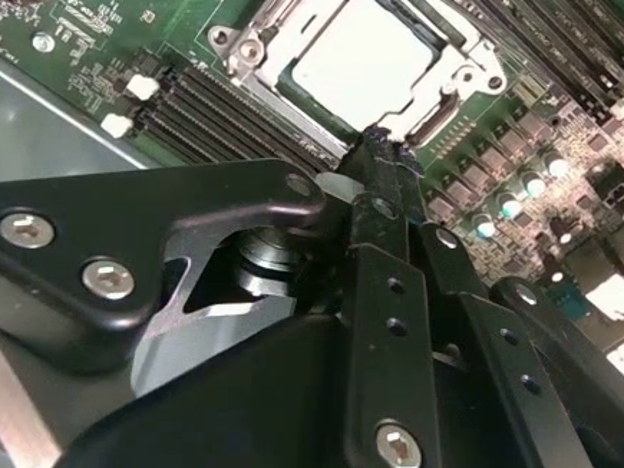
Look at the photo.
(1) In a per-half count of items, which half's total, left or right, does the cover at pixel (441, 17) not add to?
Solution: left
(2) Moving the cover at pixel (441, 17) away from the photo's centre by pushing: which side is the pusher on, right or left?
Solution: left
